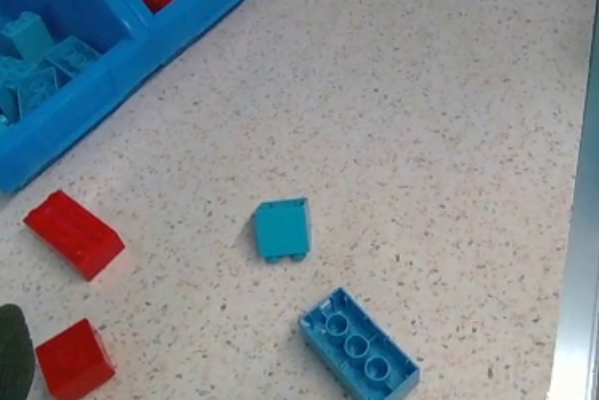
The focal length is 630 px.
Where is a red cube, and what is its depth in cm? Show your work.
Position in the image: (74, 363)
Edge pixels: (58, 336), (90, 391)
Size in pixels = √((90 - 58)² + (391 - 336)²) = 64 px
True size ≈ 3.5 cm
Depth = focal length × true size / size in pixels = 630 × 3.5 / 64 = 34.5 cm
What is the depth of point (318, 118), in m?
0.478
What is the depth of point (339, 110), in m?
0.481
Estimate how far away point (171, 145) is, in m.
0.475
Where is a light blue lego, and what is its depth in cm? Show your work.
Position in the image: (371, 367)
Edge pixels: (316, 306), (400, 399)
Size in pixels = √((400 - 316)² + (399 - 306)²) = 125 px
True size ≈ 6.6 cm
Depth = focal length × true size / size in pixels = 630 × 6.6 / 125 = 33.3 cm
